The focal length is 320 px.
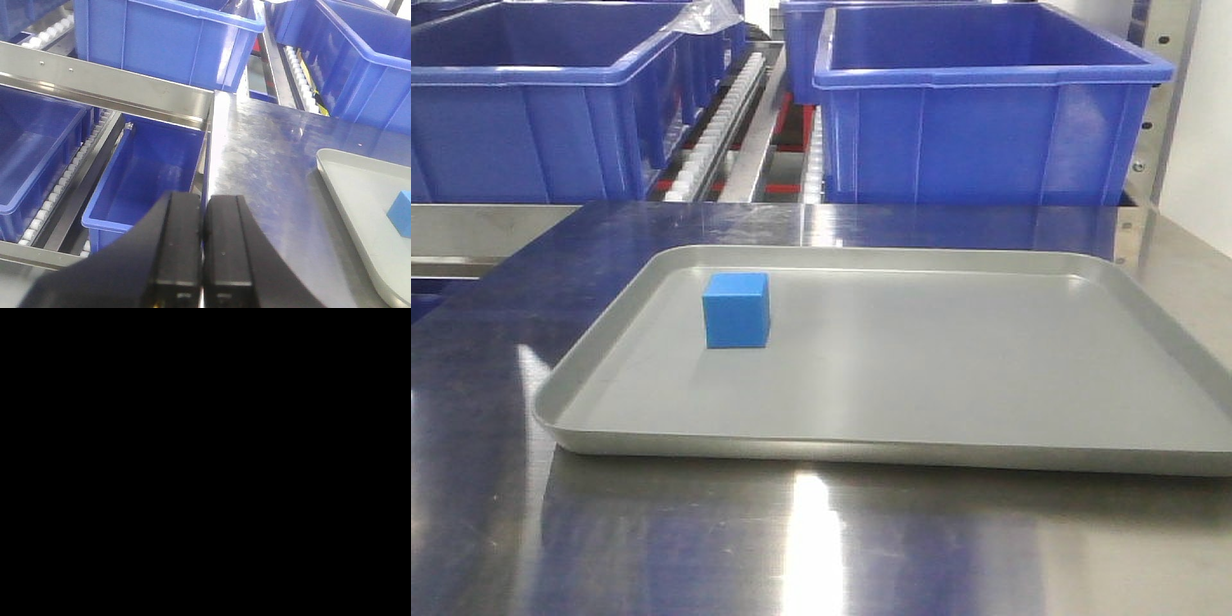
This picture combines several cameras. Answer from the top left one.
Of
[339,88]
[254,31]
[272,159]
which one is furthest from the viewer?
[339,88]

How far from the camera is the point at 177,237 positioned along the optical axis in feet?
0.30

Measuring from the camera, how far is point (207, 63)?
0.58 metres

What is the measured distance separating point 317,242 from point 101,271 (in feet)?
0.91

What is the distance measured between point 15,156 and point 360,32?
1.13 m

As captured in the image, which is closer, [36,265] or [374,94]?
[374,94]

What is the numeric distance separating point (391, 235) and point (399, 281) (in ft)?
0.20

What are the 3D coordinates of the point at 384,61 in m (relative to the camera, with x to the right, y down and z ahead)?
(0.310, -0.131, 0.536)

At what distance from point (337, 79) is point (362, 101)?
3.52 inches

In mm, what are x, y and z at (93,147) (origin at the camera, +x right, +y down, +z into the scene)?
(-385, 29, 1164)

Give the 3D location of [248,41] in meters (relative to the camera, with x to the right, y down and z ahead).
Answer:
(0.089, -0.174, 0.564)

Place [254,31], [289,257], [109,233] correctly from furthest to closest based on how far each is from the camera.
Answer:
[109,233], [254,31], [289,257]

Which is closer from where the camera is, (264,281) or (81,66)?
(264,281)

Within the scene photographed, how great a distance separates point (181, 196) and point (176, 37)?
485mm

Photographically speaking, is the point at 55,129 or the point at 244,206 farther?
the point at 55,129

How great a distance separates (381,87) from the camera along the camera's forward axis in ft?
1.87

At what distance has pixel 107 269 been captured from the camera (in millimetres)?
67

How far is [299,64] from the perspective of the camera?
0.90 meters

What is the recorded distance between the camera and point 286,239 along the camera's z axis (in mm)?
296

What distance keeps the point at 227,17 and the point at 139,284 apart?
1.712ft

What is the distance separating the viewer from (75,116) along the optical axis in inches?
41.41

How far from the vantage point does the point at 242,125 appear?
1.599ft

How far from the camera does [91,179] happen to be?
103.9 centimetres
